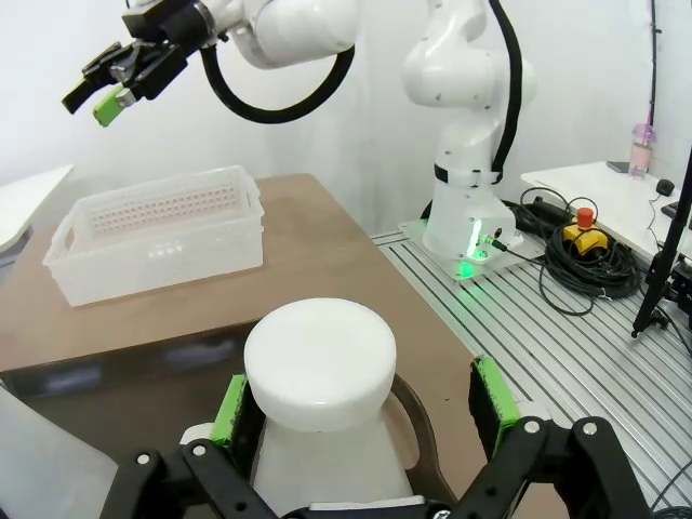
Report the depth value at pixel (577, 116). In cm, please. That's 155 centimeters.
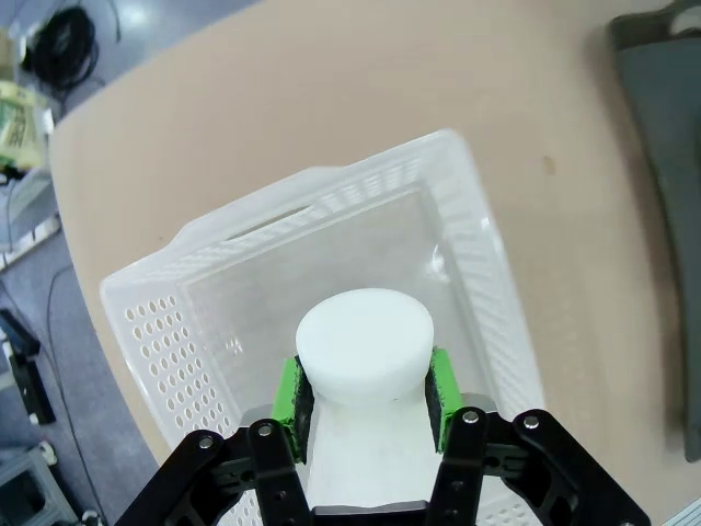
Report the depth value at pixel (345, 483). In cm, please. That's 13 centimeters.
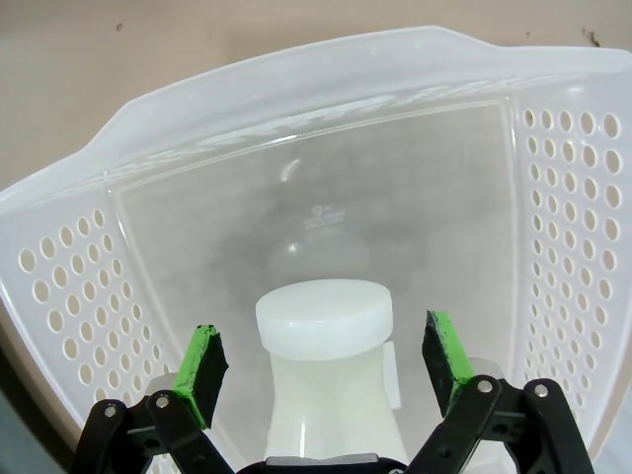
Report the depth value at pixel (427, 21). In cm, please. That's 13 centimeters.
